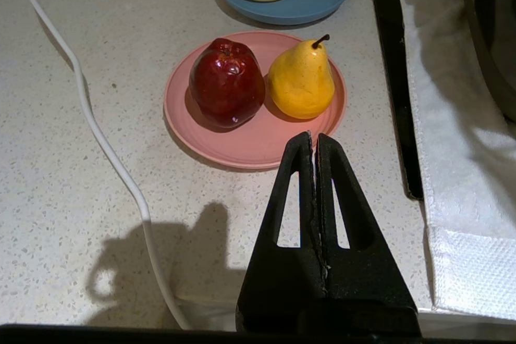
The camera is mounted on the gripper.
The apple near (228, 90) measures 68 mm across.
